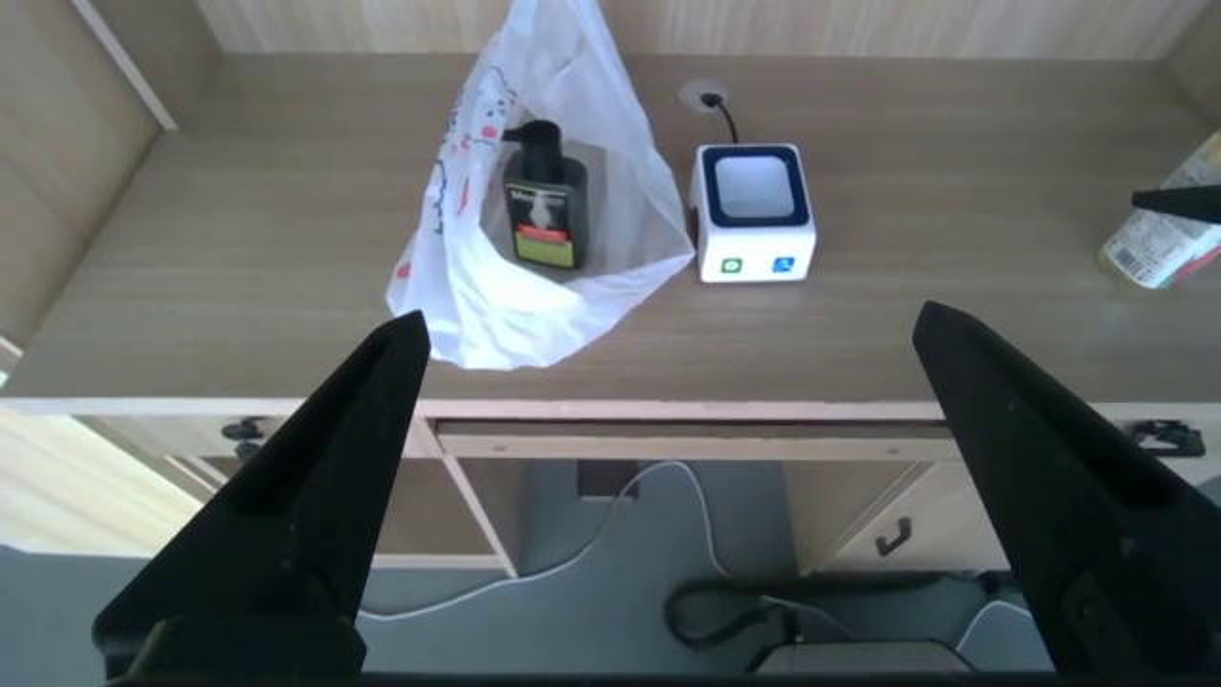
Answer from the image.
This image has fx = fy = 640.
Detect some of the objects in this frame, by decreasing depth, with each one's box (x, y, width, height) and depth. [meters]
1. black cable: [662, 572, 282, 94]; 1.087 m
2. white plastic bag: [387, 0, 306, 370]; 0.604 m
3. white can: [1099, 132, 122, 156]; 0.538 m
4. black pump bottle: [504, 120, 86, 149]; 0.494 m

